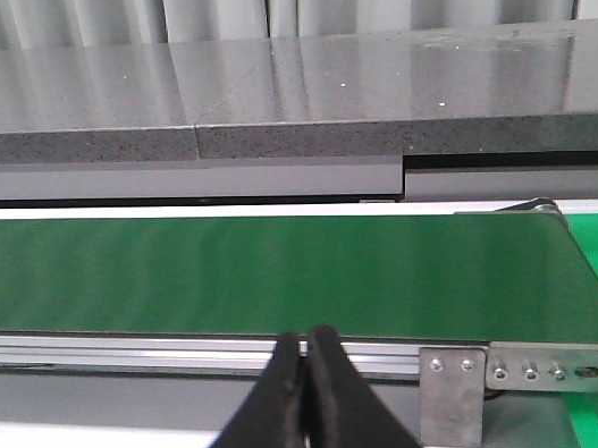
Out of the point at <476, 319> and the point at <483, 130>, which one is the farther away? the point at <483, 130>
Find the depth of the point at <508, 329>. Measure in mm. roughly 294 mm
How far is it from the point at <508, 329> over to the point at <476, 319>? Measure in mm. roughly 18 mm
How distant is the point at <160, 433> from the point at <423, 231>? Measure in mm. roughly 218 mm
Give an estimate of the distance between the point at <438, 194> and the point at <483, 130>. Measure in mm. roughly 88 mm
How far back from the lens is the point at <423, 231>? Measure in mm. roughly 397 mm
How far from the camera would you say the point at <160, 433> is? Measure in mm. roughly 341 mm
